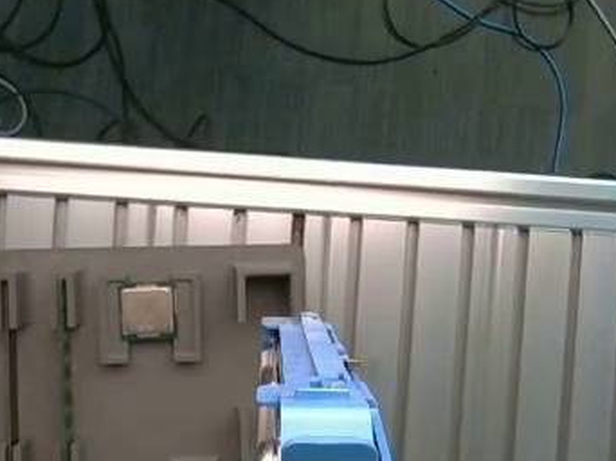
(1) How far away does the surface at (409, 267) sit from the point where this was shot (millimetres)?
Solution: 499
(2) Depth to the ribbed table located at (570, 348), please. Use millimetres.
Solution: 511
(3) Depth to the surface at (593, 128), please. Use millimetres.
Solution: 1387
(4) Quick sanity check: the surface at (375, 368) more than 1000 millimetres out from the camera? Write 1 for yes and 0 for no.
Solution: 0
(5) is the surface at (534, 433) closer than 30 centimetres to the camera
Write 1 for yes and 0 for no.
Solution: 0
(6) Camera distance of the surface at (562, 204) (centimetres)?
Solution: 50.9
